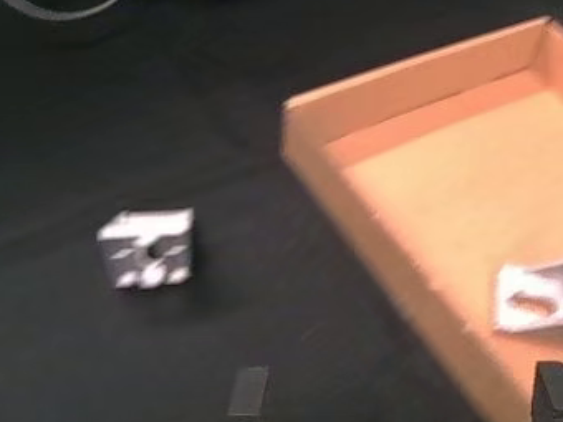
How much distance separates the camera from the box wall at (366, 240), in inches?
12.7 in.

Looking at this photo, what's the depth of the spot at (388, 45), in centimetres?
44.9 cm.

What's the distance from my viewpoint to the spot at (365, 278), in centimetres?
32.6 cm.

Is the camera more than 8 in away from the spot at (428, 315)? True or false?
True.

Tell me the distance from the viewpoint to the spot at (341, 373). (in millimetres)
296 mm.

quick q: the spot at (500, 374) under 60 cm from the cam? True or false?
True.

